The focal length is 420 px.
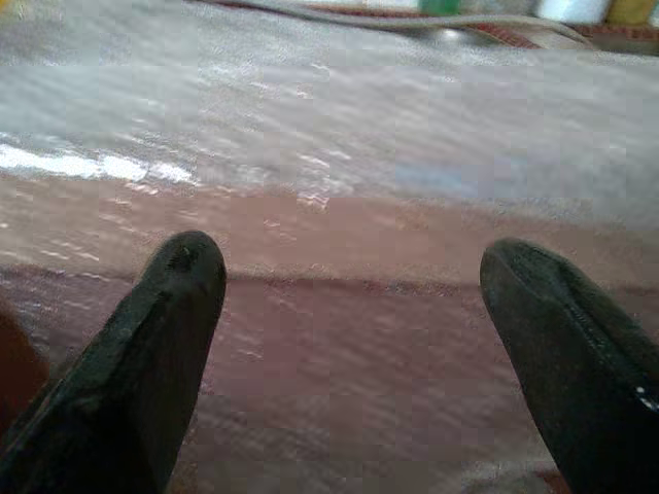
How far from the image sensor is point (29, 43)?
0.214 m

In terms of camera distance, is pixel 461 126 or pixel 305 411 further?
pixel 305 411

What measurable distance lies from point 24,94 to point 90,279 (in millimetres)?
88

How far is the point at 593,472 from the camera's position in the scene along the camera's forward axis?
6.5 cm

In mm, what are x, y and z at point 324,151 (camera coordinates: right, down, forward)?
(-3, -40, 173)

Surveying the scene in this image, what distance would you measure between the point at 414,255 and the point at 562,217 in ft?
0.229

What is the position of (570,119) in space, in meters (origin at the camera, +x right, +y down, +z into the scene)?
(0.117, -0.062, 0.203)

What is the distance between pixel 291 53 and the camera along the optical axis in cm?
23.7

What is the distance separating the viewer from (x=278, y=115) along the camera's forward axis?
180 mm

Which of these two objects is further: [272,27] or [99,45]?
[272,27]

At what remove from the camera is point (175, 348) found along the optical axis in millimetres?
70

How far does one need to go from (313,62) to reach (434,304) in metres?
0.145

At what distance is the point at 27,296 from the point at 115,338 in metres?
0.202

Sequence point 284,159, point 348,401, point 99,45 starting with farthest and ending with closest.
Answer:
point 348,401 → point 99,45 → point 284,159

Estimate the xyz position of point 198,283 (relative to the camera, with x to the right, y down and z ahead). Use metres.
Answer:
(-0.027, 0.007, 0.083)

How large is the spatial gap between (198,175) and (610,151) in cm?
18.6

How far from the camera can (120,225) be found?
189 mm

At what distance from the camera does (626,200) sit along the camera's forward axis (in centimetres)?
18.9

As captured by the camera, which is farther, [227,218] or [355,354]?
[355,354]

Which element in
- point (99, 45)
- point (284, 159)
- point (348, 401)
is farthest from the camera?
point (348, 401)

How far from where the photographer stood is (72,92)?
7.20 inches

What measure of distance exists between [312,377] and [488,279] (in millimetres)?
169

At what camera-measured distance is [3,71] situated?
188 millimetres
